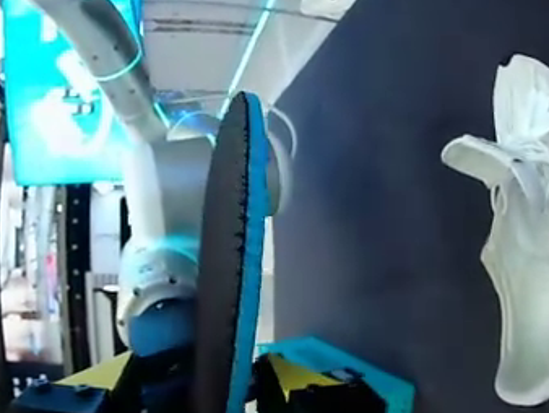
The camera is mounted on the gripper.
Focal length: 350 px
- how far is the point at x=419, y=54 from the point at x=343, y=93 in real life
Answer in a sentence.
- The point at x=343, y=93 and the point at x=419, y=54 sit about 23.0 cm from each other.
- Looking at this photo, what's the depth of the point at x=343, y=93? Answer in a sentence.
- From the lens, the point at x=343, y=93 is about 64.5 cm away.
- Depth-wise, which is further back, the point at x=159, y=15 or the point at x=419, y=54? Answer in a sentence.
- From the camera's viewpoint, the farther of the point at x=159, y=15 and the point at x=419, y=54 is the point at x=159, y=15.
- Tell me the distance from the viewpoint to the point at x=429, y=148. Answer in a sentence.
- Seen from the camera, the point at x=429, y=148 lies at a depth of 43.3 cm.
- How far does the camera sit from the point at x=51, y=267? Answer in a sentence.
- The photo places the point at x=51, y=267 at a depth of 510.0 cm.
